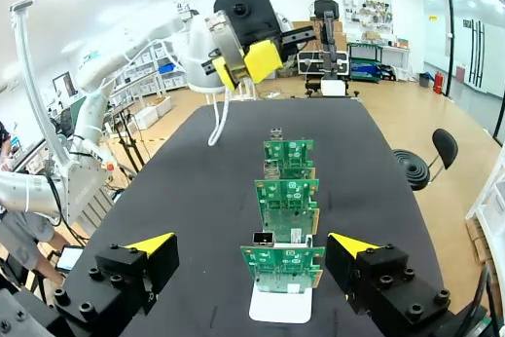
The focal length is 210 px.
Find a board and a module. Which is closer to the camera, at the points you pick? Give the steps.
Board: at (279, 269), depth ≈ 17.0 cm
Module: at (290, 214), depth ≈ 23.7 cm
Depths: 17.0 < 23.7
Closer: board
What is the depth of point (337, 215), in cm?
33.0
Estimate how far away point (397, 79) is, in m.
3.256
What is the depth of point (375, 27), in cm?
293.2
